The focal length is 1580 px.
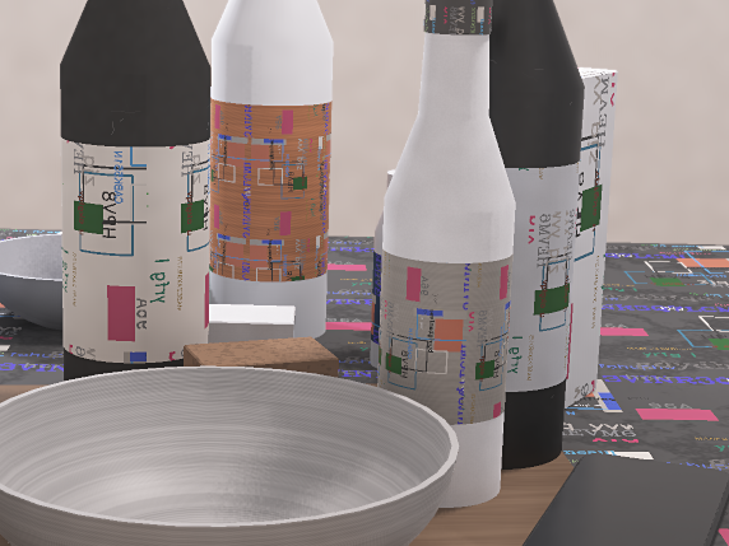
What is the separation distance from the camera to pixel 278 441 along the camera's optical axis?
72.1cm

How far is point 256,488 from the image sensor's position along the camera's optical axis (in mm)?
708

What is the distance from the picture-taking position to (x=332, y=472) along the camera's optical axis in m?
0.704

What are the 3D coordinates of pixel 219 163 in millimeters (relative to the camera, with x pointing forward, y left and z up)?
(984, 90, 68)

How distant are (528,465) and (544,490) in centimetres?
3.2

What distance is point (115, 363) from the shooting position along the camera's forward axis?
79.9cm

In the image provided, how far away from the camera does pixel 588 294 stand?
88.5 centimetres

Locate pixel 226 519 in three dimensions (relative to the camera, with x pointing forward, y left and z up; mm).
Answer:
(691, 60, -108)

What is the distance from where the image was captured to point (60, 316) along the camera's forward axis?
984 millimetres

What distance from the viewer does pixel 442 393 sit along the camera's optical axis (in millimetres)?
714

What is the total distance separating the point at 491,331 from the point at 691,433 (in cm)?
18.5

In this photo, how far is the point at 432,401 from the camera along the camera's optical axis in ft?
2.347

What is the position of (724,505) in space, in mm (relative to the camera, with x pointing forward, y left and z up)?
(723, -164, -106)

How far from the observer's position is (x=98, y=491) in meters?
0.689
